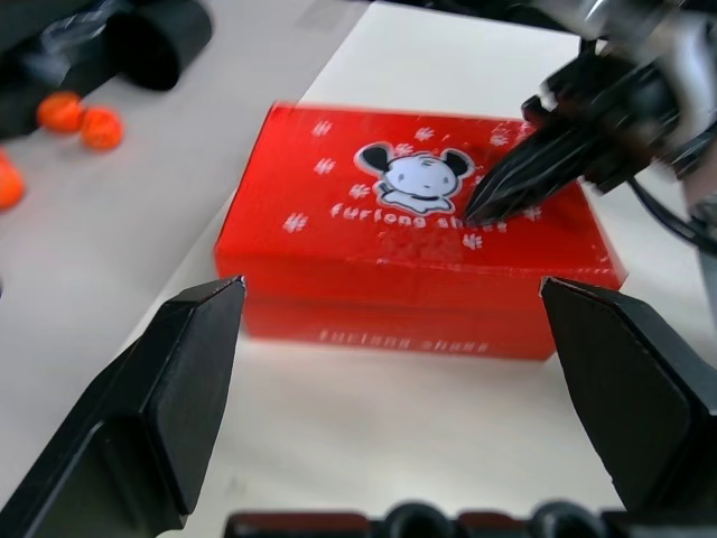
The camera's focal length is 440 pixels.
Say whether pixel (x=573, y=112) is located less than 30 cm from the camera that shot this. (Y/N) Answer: Y.
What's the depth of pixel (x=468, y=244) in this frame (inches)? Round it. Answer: 9 in.
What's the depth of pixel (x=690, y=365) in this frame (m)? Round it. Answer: 0.06 m.
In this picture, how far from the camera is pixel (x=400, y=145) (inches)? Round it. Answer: 11 in.
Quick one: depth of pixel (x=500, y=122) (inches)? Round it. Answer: 12 in.
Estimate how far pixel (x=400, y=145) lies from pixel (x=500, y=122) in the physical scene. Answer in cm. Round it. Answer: 8 cm.
